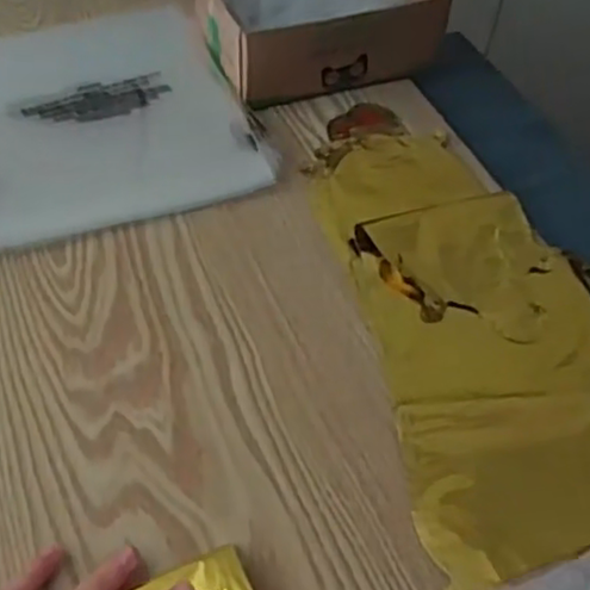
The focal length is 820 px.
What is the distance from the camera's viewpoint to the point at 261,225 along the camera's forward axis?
57.7cm

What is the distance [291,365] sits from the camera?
1.648ft

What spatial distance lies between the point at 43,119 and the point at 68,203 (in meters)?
0.089

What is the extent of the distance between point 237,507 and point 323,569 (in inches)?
2.18

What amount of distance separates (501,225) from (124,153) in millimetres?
282

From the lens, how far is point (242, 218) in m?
0.581

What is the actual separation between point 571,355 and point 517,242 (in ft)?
0.303

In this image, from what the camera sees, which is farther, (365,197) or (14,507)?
(365,197)

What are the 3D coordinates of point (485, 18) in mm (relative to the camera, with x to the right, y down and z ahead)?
(246, -358, 1059)

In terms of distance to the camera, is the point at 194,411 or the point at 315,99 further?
the point at 315,99

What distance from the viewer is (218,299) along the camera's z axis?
53.2 cm

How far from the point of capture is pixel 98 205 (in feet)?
1.909

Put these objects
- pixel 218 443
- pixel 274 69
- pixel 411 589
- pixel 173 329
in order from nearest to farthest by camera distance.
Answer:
pixel 411 589
pixel 218 443
pixel 173 329
pixel 274 69

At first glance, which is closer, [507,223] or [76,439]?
[76,439]

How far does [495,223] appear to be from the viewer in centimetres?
57.5

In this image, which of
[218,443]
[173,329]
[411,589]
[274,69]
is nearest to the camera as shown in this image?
[411,589]

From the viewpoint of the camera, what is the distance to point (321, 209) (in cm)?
59.4

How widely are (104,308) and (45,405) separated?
0.077m

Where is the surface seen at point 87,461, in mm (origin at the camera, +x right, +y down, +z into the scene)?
(-115, 92, 452)

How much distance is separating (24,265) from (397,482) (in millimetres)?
280

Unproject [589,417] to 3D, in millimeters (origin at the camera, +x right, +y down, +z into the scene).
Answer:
(172, 71, 487)

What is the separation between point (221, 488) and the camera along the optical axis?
17.64 inches

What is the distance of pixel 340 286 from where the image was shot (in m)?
0.543
